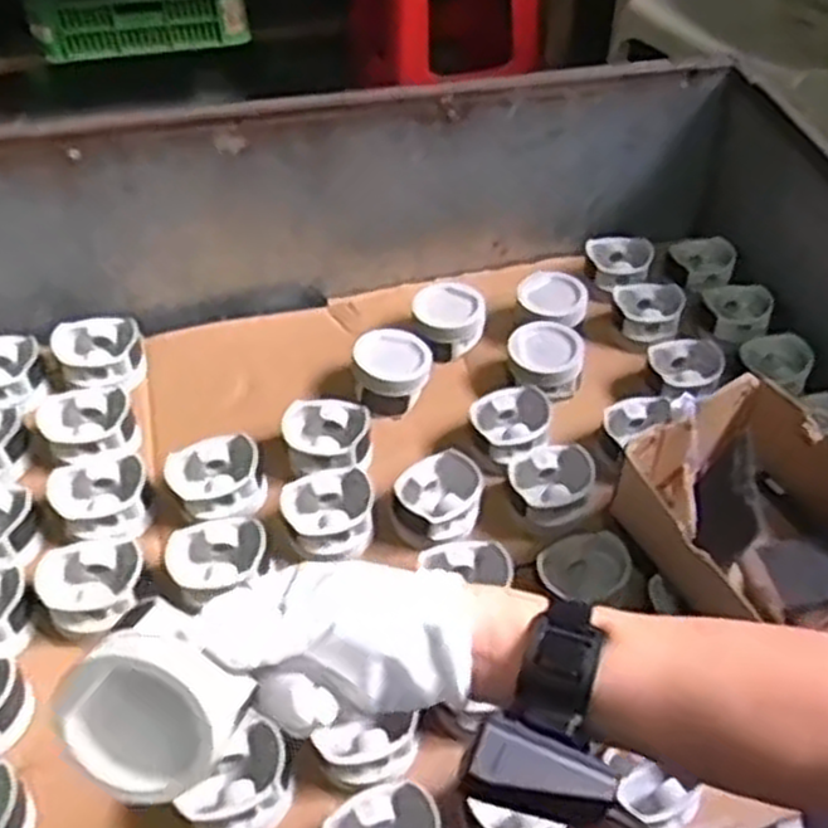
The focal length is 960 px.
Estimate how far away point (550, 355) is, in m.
0.957
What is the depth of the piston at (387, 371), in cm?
95.9
